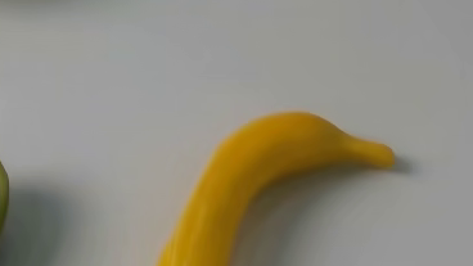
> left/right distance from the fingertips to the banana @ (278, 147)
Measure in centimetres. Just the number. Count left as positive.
-1.9
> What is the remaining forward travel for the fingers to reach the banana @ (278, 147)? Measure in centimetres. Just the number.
25.5
